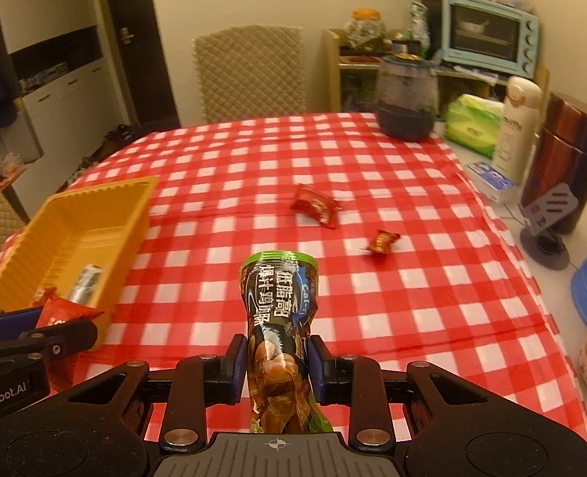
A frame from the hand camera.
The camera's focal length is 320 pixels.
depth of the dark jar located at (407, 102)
Somewhere near 54.8cm.
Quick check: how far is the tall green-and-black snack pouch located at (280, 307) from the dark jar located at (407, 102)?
It's about 54.1cm.
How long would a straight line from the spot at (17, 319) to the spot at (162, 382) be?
My estimate is 14.4cm.
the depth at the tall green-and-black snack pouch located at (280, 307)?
About 14.6cm from the camera.
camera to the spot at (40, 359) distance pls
10.1cm from the camera.
